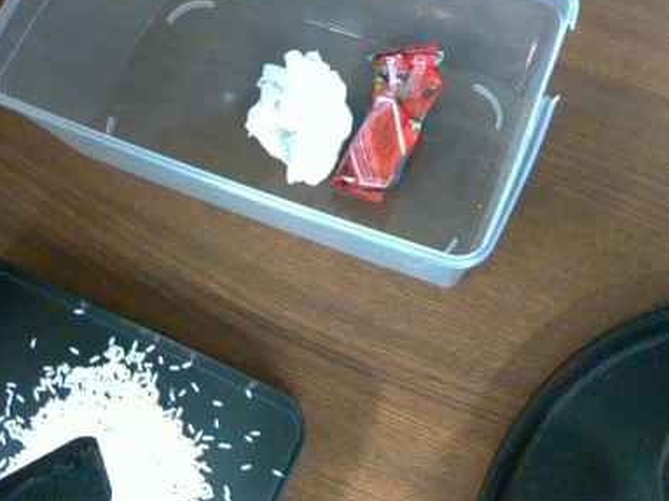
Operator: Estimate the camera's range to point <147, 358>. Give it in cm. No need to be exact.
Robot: It's about 38 cm away.
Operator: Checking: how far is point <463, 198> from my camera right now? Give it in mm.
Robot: About 389 mm.
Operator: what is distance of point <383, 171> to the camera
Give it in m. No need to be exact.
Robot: About 0.37 m.
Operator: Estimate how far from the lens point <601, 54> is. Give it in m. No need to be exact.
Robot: Approximately 0.41 m.
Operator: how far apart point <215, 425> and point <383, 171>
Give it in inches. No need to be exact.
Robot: Just about 8 in.
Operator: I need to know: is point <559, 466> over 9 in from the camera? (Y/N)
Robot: Y
